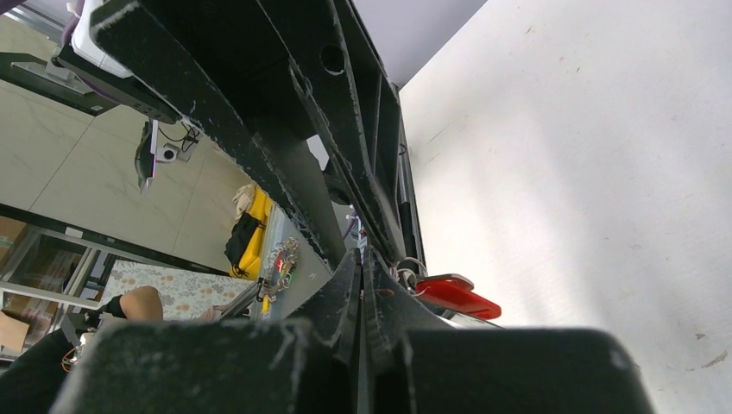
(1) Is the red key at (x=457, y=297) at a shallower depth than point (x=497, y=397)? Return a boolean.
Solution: false
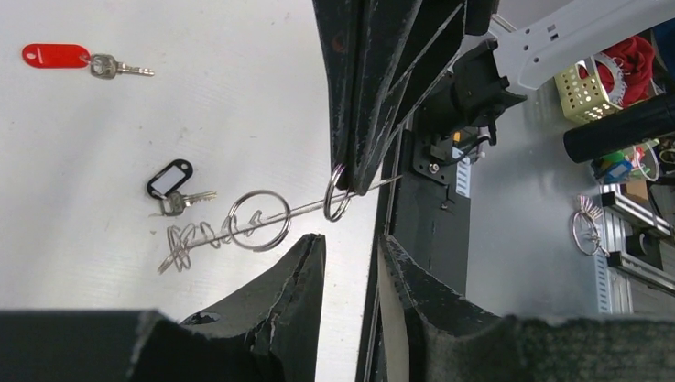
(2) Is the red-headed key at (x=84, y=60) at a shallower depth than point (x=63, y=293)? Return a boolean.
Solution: false
